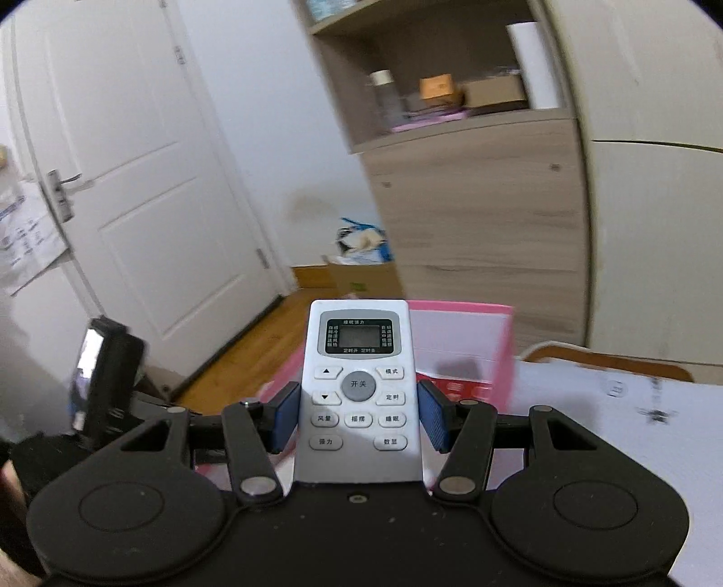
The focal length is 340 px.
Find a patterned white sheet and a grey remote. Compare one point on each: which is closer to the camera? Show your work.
Patterned white sheet: at (610, 406), depth ≈ 27.2 cm
Grey remote: at (359, 389), depth ≈ 12.9 cm
Compare the depths: 12.9 < 27.2
Closer: grey remote
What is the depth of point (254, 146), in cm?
131.1
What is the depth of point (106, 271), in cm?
98.7
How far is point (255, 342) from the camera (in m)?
1.399
